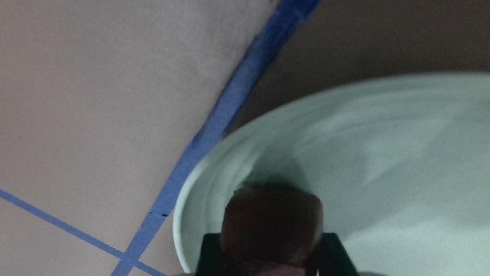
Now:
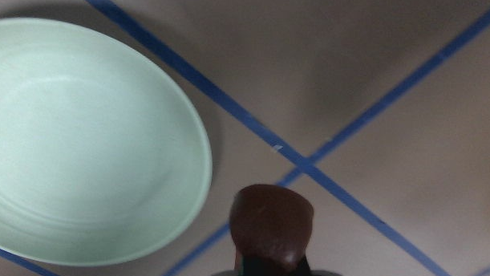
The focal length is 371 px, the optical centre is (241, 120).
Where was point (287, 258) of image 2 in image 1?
on the gripper
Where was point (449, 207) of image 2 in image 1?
out of view
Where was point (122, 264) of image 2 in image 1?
out of view
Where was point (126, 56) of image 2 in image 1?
out of view
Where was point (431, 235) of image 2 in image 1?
out of view
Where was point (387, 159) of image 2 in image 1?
out of view
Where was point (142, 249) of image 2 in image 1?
out of view
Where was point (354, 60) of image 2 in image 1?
out of view
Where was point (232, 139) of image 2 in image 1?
out of view
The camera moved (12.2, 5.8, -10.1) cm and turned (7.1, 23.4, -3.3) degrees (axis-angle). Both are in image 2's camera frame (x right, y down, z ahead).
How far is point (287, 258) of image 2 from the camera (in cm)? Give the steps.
In image 1: it moves with the camera, so can't triangulate
Depth ~ 13.1 cm
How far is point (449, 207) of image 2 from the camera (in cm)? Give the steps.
In image 1: out of view, so can't triangulate
Depth ~ 31.9 cm
